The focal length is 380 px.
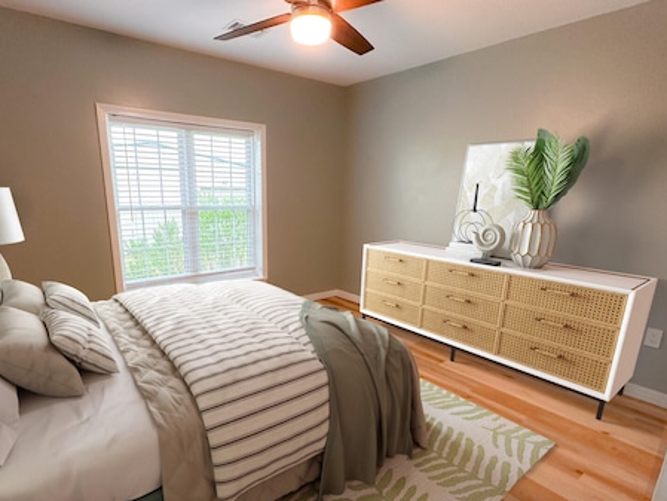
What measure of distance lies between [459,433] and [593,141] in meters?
2.02

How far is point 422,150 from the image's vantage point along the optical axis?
3.60 m

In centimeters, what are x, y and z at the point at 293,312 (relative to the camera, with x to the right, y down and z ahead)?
(-22, 34, 196)

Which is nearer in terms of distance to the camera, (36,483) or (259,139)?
(36,483)

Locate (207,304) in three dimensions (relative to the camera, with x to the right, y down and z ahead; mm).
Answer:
(-712, 305, 2028)

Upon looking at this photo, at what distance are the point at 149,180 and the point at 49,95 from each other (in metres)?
0.85

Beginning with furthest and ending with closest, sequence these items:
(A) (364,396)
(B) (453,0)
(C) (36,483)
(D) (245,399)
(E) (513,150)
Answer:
(E) (513,150) > (B) (453,0) > (A) (364,396) > (D) (245,399) > (C) (36,483)

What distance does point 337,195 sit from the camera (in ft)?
14.3

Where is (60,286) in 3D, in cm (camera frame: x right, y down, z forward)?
(-143, 19, 185)

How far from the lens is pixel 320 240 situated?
4287mm

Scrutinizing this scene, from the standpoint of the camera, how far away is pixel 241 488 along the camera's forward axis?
1199mm

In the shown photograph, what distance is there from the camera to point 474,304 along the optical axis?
2750 mm

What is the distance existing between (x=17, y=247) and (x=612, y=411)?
4069 mm

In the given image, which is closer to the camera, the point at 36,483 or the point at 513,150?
the point at 36,483

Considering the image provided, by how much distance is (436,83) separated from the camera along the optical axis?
3436mm

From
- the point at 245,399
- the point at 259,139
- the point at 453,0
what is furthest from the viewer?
the point at 259,139

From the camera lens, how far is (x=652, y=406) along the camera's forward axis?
2435 millimetres

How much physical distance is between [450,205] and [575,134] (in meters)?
0.98

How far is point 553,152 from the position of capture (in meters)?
2.45

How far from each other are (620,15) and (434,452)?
2.74 metres

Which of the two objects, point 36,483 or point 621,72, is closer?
point 36,483

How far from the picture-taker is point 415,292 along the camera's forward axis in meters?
3.11

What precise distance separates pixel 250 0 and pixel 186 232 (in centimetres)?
190
